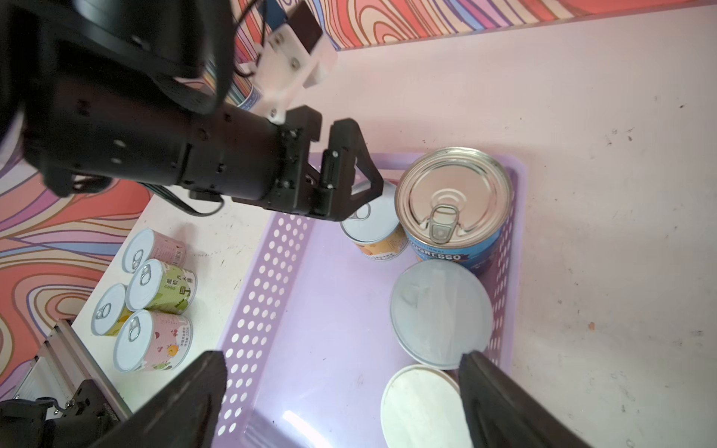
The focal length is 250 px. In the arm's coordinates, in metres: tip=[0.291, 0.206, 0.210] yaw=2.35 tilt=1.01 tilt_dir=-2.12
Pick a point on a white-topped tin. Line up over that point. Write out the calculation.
White-topped tin: pixel (420, 403)
Going straight down, the gripper lands at: (404, 370)
Offset right in the picture ≈ 0.010 m
Offset up in the picture ≈ -0.021 m
Picture right, in the arm's axes = (cos(yaw), sin(yaw)) = (cos(2.35), sin(2.35)) = (-0.703, 0.711)
Picture up, in the arm's axes = (-sin(yaw), cos(yaw)) = (-0.711, -0.703)
Move = offset right × picture right + offset up × picture up = 0.010 × (-0.703, 0.711) + (-0.021) × (-0.711, -0.703) = (0.008, 0.022) m
Goal = tip + move = (0.291, 0.206) + (0.008, 0.022) = (0.299, 0.228) m
Distance to move = √(0.008² + 0.022²) = 0.023 m
Lined up already (within 0.02 m)? 0.023 ≥ 0.02, so no
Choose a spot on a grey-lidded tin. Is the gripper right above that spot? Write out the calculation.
Grey-lidded tin: pixel (440, 314)
Going straight down, the gripper lands at: (404, 370)
Offset right in the picture ≈ 0.034 m
Offset up in the picture ≈ 0.035 m
Picture right, in the arm's axes = (cos(yaw), sin(yaw)) = (cos(2.35), sin(2.35)) = (-0.703, 0.711)
Picture up, in the arm's axes = (-sin(yaw), cos(yaw)) = (-0.711, -0.703)
Move = offset right × picture right + offset up × picture up = 0.034 × (-0.703, 0.711) + 0.035 × (-0.711, -0.703) = (-0.049, 0.000) m
Goal = tip + move = (0.291, 0.206) + (-0.049, 0.000) = (0.242, 0.206) m
Distance to move = √((-0.049)² + 0.000²) = 0.049 m
Lined up (within 0.02 m)? 0.049 ≥ 0.02, so no
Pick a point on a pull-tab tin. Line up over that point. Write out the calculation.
Pull-tab tin: pixel (372, 229)
Going straight down, the gripper lands at: (404, 370)
Offset right in the picture ≈ -0.023 m
Offset up in the picture ≈ 0.125 m
Picture right, in the arm's axes = (cos(yaw), sin(yaw)) = (cos(2.35), sin(2.35)) = (-0.703, 0.711)
Picture up, in the arm's axes = (-sin(yaw), cos(yaw)) = (-0.711, -0.703)
Move = offset right × picture right + offset up × picture up = -0.023 × (-0.703, 0.711) + 0.125 × (-0.711, -0.703) = (-0.073, -0.104) m
Goal = tip + move = (0.291, 0.206) + (-0.073, -0.104) = (0.218, 0.102) m
Distance to move = √((-0.073)² + (-0.104)²) = 0.127 m
Lined up already (within 0.02 m)? 0.127 ≥ 0.02, so no
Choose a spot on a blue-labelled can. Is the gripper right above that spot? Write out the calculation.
Blue-labelled can: pixel (453, 201)
Going straight down, the gripper lands at: (404, 370)
Offset right in the picture ≈ 0.057 m
Offset up in the picture ≈ 0.111 m
Picture right, in the arm's axes = (cos(yaw), sin(yaw)) = (cos(2.35), sin(2.35)) = (-0.703, 0.711)
Picture up, in the arm's axes = (-sin(yaw), cos(yaw)) = (-0.711, -0.703)
Move = offset right × picture right + offset up × picture up = 0.057 × (-0.703, 0.711) + 0.111 × (-0.711, -0.703) = (-0.119, -0.038) m
Goal = tip + move = (0.291, 0.206) + (-0.119, -0.038) = (0.172, 0.168) m
Distance to move = √((-0.119)² + (-0.038)²) = 0.125 m
Lined up (within 0.02 m)? 0.125 ≥ 0.02, so no
